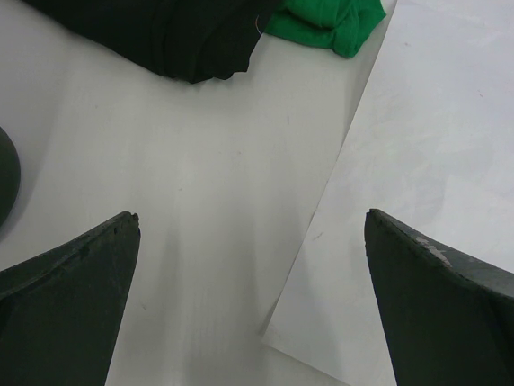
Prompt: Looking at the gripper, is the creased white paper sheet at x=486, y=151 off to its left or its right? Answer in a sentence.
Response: Aligning the TCP with the creased white paper sheet requires a shift to the right.

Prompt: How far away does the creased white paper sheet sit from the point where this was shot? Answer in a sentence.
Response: In camera coordinates, the creased white paper sheet has a depth of 22.6 centimetres.

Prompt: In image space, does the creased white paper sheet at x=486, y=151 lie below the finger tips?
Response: No.

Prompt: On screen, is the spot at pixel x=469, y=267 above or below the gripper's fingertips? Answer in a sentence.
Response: In the image, the spot at pixel x=469, y=267 is below the gripper's fingertips.

